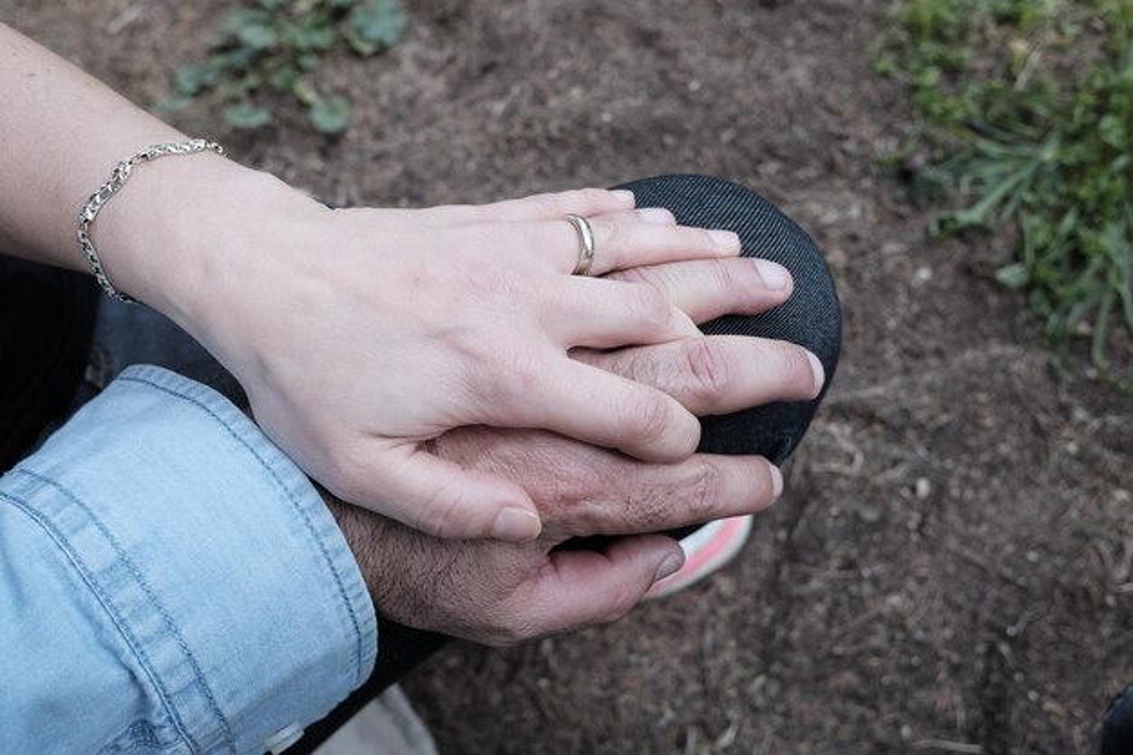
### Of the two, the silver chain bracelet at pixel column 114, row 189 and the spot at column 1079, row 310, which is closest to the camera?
the silver chain bracelet at pixel column 114, row 189

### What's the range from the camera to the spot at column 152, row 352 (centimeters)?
65.1 centimeters

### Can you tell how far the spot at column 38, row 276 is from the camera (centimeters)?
64.7 centimeters

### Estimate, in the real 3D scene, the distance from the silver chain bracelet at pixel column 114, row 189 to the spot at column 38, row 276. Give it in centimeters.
8.8 centimeters

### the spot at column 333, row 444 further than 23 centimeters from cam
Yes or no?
yes

